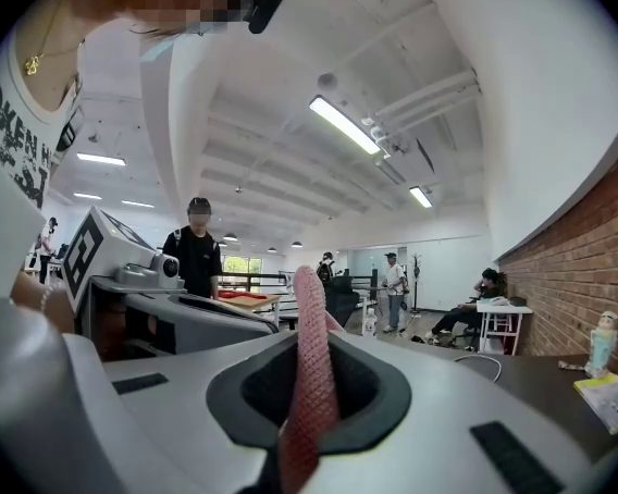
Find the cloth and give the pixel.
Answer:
(311,352)

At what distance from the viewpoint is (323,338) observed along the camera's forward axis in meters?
0.08

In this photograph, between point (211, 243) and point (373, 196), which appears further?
point (373, 196)

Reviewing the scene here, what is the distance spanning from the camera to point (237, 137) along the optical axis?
272.8 cm

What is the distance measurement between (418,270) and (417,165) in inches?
138.35

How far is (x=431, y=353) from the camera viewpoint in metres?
0.59

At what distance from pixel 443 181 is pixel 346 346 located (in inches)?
179.37

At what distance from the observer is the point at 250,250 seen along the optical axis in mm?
5308

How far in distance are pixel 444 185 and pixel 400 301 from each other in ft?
9.91

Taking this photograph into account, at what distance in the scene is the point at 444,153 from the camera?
222.2cm

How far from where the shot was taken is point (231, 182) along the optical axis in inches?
153.68

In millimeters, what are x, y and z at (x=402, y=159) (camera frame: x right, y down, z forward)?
(1487, -1420, 2230)

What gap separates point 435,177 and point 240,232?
5904 mm

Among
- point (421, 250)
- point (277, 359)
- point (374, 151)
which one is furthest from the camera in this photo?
point (421, 250)

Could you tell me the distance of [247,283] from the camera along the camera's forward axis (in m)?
3.12

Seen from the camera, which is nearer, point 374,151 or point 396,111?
point 396,111

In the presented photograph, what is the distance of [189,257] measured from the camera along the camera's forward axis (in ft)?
3.79

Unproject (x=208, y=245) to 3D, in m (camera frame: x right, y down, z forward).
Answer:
(-0.860, -0.015, 1.281)
